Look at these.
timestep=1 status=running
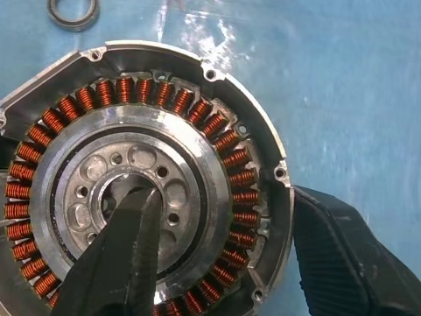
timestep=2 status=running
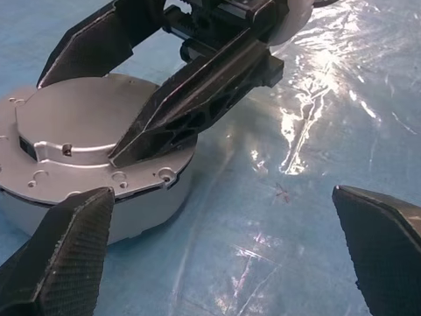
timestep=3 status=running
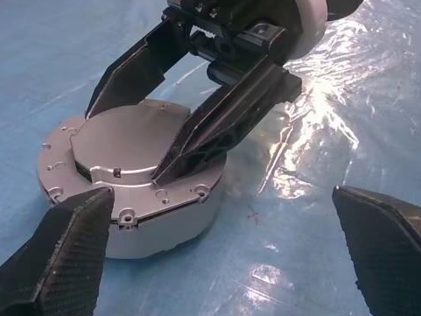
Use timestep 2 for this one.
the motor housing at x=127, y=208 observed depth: 4.8 inches
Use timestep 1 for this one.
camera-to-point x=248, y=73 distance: 5.4 inches
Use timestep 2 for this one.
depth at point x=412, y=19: 17.4 inches
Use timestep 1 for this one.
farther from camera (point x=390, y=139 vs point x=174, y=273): point x=390, y=139
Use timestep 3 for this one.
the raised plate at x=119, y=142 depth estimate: 6.3 inches
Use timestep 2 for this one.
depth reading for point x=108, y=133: 5.1 inches
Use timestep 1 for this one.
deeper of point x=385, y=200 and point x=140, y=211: point x=385, y=200
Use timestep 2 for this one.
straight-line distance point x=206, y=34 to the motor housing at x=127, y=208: 3.7 inches
